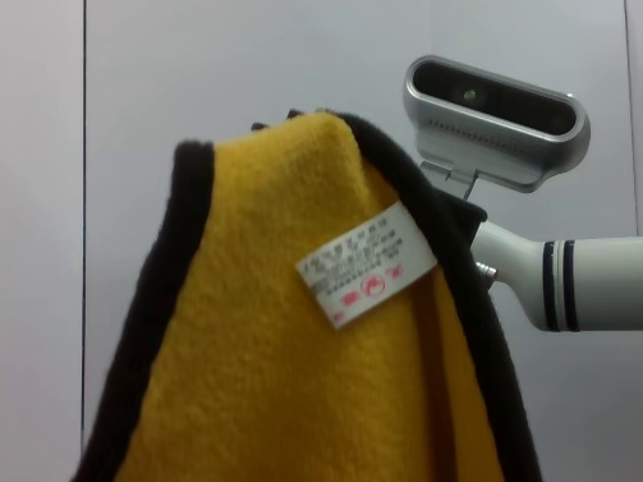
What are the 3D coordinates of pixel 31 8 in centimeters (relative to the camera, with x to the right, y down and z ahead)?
(-26.7, -21.4, 73.0)

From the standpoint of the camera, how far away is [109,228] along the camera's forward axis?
77.8 centimetres

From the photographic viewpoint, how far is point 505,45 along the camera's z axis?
832 millimetres

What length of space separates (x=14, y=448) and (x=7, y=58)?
13.41 inches

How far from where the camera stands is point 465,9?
833mm

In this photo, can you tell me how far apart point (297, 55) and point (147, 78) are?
0.15 metres

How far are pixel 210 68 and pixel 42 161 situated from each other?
0.19 meters

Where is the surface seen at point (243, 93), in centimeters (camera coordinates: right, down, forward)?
(-8.0, -15.1, 80.2)

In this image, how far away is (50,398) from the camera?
2.354 ft

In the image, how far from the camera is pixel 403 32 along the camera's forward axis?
821 millimetres

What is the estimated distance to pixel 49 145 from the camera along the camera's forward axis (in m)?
0.74

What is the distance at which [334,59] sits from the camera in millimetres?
812

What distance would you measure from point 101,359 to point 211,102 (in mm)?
279

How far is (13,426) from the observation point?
0.67 meters

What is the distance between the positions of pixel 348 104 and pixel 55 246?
32.1 centimetres

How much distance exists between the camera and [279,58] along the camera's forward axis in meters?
0.81

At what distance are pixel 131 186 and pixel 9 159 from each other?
0.13m

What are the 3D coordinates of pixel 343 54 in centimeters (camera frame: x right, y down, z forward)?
(2.3, -19.4, 81.3)
